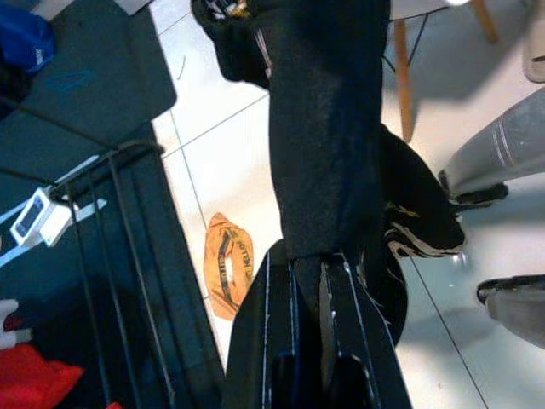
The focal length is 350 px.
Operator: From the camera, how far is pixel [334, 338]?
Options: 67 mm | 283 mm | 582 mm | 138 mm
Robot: 67 mm
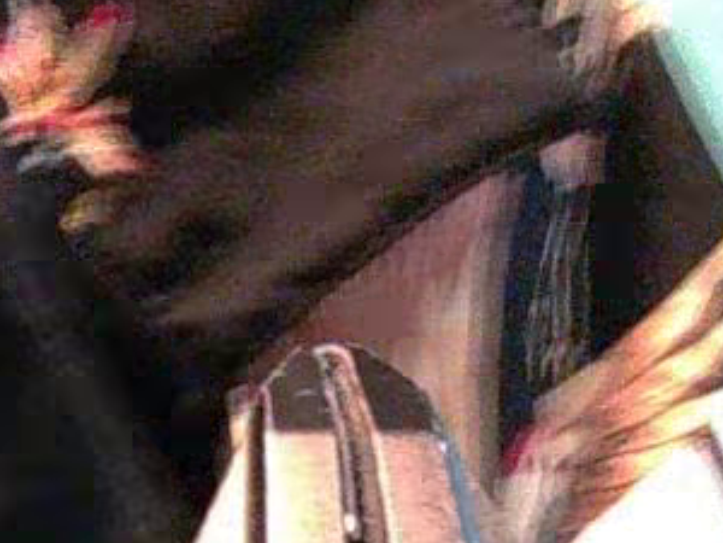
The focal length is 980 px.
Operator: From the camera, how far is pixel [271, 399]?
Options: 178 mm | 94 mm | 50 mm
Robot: 94 mm
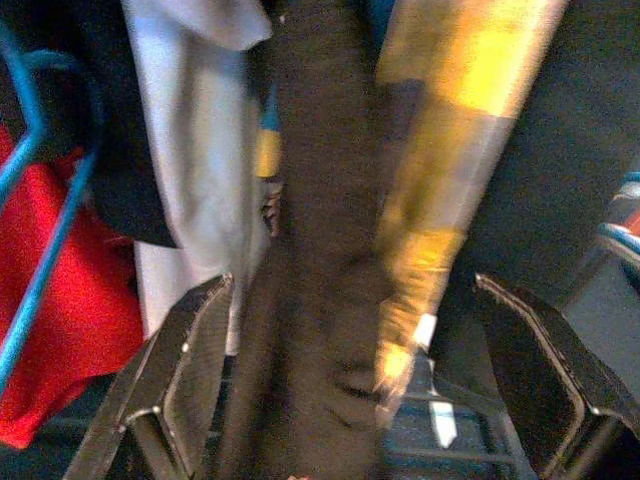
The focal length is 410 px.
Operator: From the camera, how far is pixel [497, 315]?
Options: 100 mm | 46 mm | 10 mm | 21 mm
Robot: 100 mm
